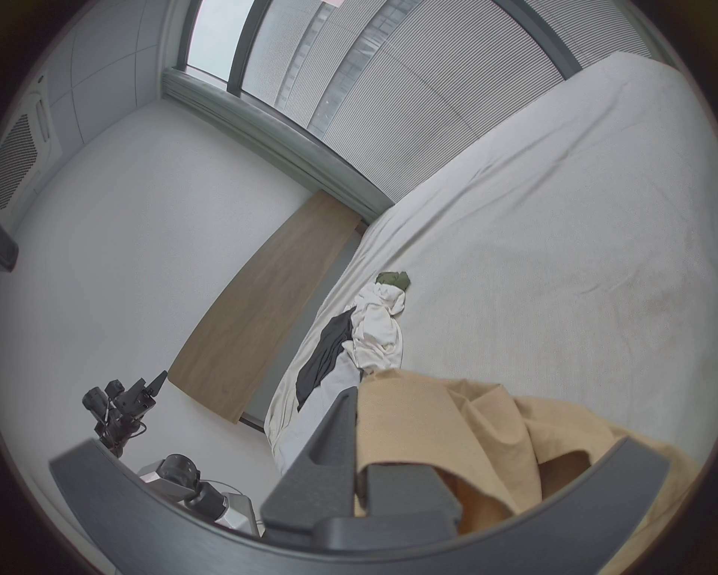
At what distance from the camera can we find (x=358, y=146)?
44.87 inches

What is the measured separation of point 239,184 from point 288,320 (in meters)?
0.99

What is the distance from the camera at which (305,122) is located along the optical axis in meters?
1.10

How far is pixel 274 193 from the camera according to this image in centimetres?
122.3

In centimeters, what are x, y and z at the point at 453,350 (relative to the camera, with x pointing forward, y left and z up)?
(26.8, -14.4, -9.4)

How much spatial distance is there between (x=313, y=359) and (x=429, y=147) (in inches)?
50.20

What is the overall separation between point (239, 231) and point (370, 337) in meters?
1.06

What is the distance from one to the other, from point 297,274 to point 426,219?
735 millimetres

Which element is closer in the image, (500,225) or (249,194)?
(500,225)

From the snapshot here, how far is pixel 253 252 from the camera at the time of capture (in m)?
1.04

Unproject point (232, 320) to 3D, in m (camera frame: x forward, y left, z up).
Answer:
(0.827, 0.608, -0.154)

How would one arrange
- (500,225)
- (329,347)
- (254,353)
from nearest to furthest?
1. (500,225)
2. (329,347)
3. (254,353)

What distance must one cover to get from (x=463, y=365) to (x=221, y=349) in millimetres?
959

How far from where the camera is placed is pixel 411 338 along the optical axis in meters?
0.36

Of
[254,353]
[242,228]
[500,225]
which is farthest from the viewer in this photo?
[242,228]

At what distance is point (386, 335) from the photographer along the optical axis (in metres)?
0.39

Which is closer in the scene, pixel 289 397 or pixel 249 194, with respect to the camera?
pixel 289 397

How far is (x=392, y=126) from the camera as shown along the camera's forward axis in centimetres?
95.6

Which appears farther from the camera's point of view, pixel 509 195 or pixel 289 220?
pixel 289 220

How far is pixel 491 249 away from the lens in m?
0.31

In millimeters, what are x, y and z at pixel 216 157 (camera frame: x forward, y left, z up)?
(1044, 1033, 956)

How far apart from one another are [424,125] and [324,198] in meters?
0.82

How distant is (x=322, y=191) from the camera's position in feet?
4.41
